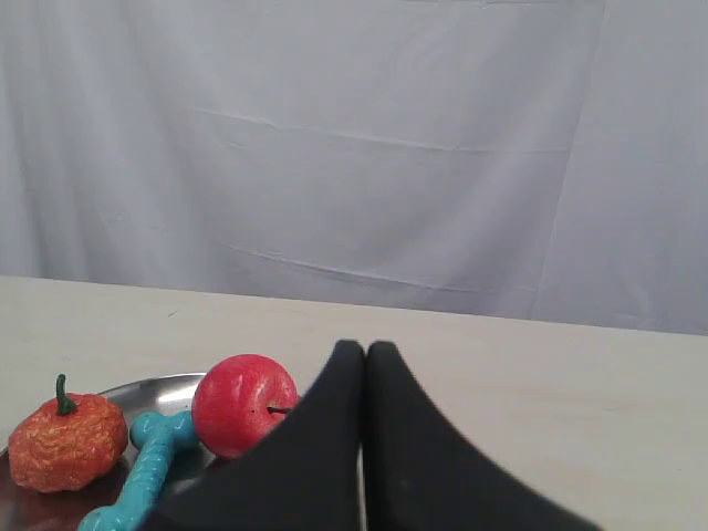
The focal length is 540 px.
Q: distance camera point (106, 228)
Measure in centimeters.
A: Roughly 110.6 centimeters from the viewpoint.
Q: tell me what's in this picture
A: a dark gripper is over a light table with a metal dish holding a red apple-like fruit, a wrinkly orange-red pumpkin-like item and a teal bone-shaped toy, with a pale cloth hanging behind.
Q: So how far away from us is the plate at (155, 391) in this picture, in centimeters?
A: About 51.9 centimeters.
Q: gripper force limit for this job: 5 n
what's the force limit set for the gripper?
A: the gripper force limit is 5 n.
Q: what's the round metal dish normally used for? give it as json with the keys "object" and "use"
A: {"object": "round metal dish", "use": "holding or serving food"}
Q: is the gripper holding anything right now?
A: no, the gripper doesn't seem to be holding anything.
